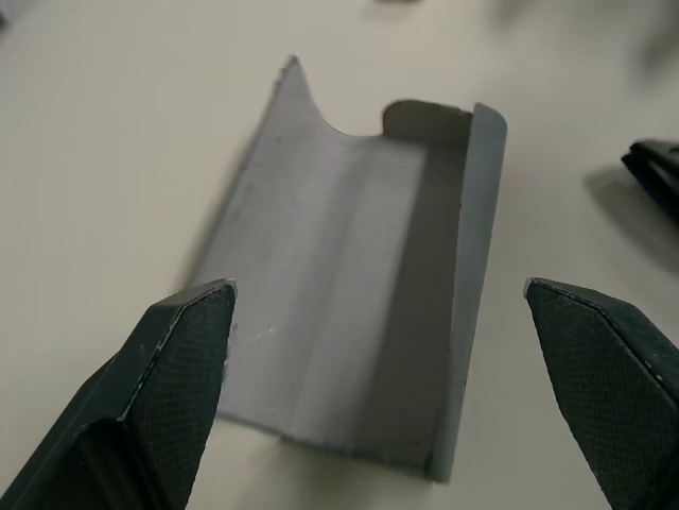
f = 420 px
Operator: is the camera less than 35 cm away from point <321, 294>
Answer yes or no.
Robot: Yes
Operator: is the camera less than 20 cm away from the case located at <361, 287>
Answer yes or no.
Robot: Yes
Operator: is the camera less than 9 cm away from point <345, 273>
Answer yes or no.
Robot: No
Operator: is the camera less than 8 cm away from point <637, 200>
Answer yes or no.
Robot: No
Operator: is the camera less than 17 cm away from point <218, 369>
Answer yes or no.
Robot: Yes
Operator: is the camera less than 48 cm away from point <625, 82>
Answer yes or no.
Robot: Yes
